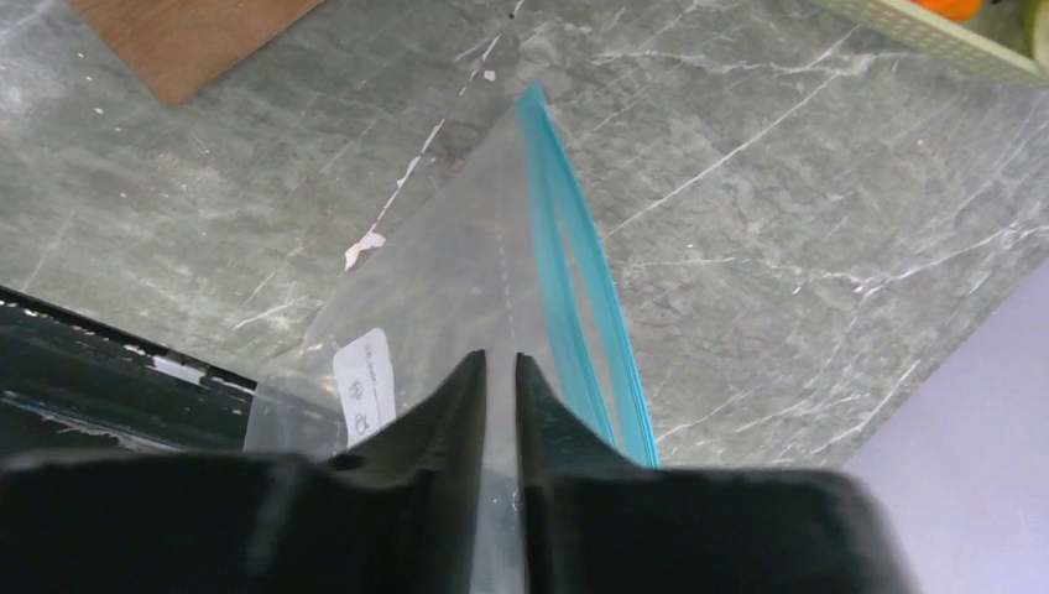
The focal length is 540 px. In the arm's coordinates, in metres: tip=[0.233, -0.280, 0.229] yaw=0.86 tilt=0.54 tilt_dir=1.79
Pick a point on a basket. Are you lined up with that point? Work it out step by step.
Basket: pixel (981, 46)
Spot straight below the gripper: (397, 179)
Offset right in the picture ≈ 0.334 m
Offset up in the picture ≈ 0.080 m
Picture right, in the arm's axes = (cos(yaw), sin(yaw)) = (cos(0.86), sin(0.86)) = (0.652, 0.758)
Picture up, in the arm's axes = (-sin(yaw), cos(yaw)) = (-0.758, 0.652)
Move = offset right · picture right + offset up · picture up = 0.334 · (0.652, 0.758) + 0.080 · (-0.758, 0.652) = (0.157, 0.305) m
New position = tip + move = (0.233, -0.280) + (0.157, 0.305) = (0.390, 0.025) m
Distance to move = √(0.157² + 0.305²) = 0.343 m
Lined up (within 0.02 m)? 0.343 ≥ 0.02, so no
